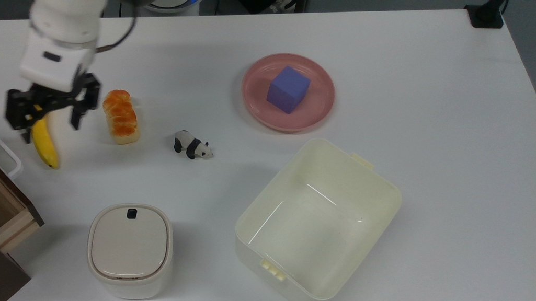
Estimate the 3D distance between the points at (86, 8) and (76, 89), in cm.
14.2
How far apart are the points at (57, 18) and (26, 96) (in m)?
0.149
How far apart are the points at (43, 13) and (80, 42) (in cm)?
5.3
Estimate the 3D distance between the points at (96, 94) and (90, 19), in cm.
18.7
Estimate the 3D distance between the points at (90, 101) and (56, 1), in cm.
23.2
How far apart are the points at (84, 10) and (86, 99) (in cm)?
22.9
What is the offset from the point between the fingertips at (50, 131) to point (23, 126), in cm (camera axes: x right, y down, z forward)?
-2.0, 0.1, -6.4
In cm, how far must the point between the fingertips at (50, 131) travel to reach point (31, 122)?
6.8
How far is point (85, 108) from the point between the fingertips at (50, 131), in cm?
7.1
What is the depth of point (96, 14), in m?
0.572
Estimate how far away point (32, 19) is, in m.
0.584
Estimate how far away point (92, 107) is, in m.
0.768
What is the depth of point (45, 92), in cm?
67.1
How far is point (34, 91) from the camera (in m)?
0.673
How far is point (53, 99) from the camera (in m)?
0.685
